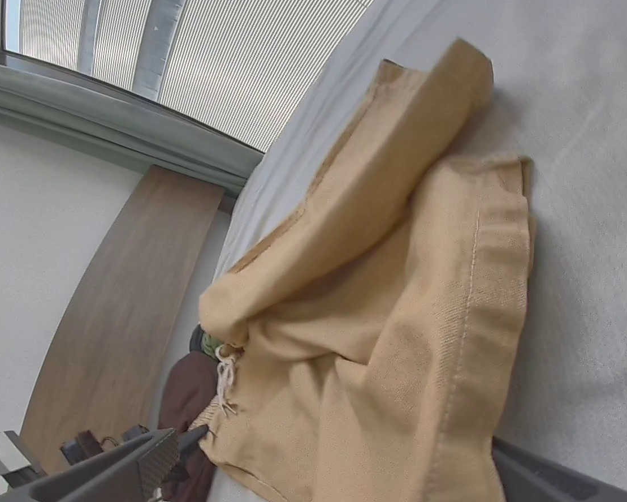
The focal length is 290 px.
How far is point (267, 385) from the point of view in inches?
10.98

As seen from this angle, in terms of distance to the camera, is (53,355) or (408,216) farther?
(53,355)

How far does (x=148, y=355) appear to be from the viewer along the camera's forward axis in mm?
876

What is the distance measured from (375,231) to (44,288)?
4.091ft

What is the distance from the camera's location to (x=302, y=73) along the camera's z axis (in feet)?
3.611

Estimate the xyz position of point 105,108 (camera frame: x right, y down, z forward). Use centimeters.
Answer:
(-89.0, -63.8, 104.7)

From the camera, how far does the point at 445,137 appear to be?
0.149 meters

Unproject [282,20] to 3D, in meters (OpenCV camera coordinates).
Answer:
(-0.114, -0.863, 0.947)

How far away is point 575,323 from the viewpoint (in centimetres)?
7.9

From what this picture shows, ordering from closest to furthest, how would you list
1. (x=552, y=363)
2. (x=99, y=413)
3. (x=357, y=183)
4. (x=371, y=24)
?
(x=552, y=363) → (x=357, y=183) → (x=371, y=24) → (x=99, y=413)

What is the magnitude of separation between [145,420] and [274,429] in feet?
2.717

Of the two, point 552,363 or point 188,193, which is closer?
point 552,363

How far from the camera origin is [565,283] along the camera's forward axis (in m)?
0.087

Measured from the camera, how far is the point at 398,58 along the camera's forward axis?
32.3 centimetres

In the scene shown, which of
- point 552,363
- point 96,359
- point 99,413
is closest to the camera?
point 552,363

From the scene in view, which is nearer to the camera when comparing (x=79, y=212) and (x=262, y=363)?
(x=262, y=363)

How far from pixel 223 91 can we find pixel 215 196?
483 mm

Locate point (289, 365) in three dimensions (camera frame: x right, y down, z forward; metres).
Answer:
(-0.022, 0.102, 0.248)

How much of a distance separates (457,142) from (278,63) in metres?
1.154

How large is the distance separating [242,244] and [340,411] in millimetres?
651

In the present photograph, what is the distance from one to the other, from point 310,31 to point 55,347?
4.695 feet

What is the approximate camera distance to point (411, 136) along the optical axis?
0.154 metres

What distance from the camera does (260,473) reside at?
225mm
